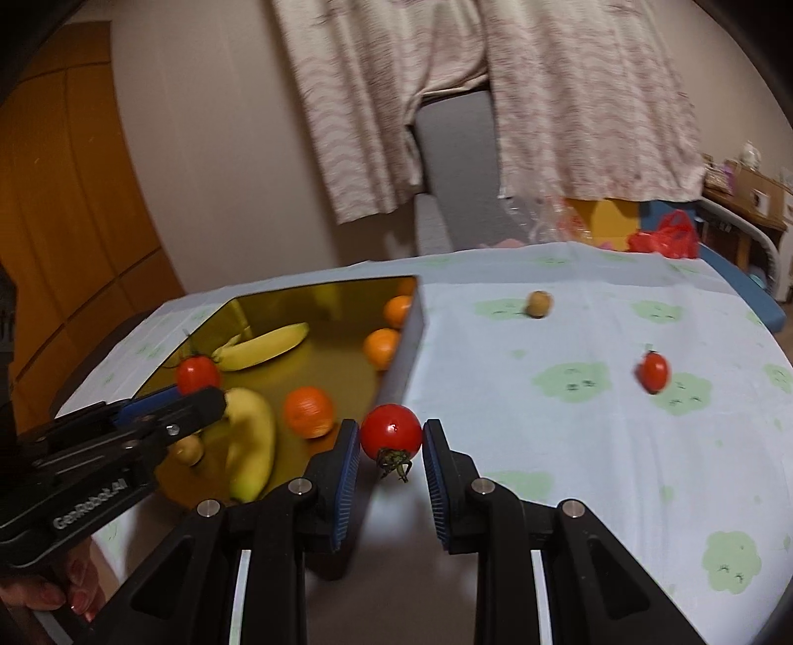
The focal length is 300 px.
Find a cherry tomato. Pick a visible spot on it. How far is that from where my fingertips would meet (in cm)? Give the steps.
Where the fingertips would meet: pixel (392, 429), depth ~ 12.9 cm
Cherry tomato: pixel (389, 428), depth ~ 11.8 cm
Forward = object depth - fingertip depth = 11.8 - 12.9 = -1.1 cm
Right of the fingertips ~ -0.1 cm
Down from the fingertips ~ -0.3 cm
Total distance = sqrt(forward**2 + right**2 + down**2) = sqrt((-1.1)**2 + (-0.1)**2 + (-0.3)**2) = 1.1 cm
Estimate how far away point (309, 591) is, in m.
0.131
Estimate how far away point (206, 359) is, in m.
0.149
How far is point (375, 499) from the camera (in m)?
0.179
